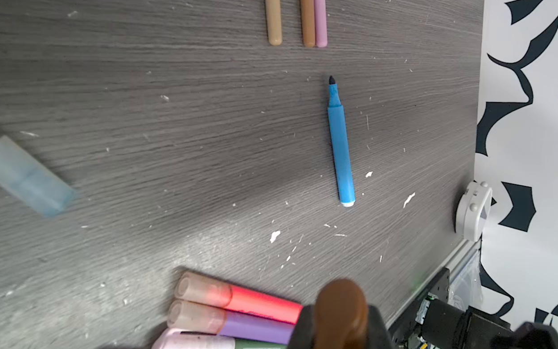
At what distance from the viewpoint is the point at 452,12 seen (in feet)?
1.342

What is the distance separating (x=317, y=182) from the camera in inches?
11.25

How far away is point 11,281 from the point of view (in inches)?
6.77

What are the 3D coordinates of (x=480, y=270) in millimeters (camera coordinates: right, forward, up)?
(494, 669, -222)

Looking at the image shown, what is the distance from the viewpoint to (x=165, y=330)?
0.712ft

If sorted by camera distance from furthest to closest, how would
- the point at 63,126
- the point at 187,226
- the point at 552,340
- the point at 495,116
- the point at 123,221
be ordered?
1. the point at 495,116
2. the point at 187,226
3. the point at 123,221
4. the point at 63,126
5. the point at 552,340

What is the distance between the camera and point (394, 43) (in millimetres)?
329

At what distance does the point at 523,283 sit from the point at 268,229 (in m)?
0.681

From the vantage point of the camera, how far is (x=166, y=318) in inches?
8.65

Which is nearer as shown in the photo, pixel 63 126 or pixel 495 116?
pixel 63 126

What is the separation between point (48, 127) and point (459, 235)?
2.073 ft

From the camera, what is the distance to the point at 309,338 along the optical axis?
7.9cm

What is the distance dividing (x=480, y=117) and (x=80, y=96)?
27.46 inches

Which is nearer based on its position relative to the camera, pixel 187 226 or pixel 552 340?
pixel 552 340

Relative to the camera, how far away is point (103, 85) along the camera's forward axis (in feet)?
0.579

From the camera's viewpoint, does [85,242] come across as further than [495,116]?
No

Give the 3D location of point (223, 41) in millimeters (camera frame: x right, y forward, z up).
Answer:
(-36, 209, 85)

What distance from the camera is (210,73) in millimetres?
207

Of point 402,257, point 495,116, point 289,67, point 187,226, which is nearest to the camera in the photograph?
point 187,226

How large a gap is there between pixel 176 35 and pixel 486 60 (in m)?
0.641

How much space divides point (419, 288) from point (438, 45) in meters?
0.358

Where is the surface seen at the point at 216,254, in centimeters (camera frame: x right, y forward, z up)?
(-4.2, 23.3, -5.3)

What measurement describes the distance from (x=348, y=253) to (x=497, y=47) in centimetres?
53.7
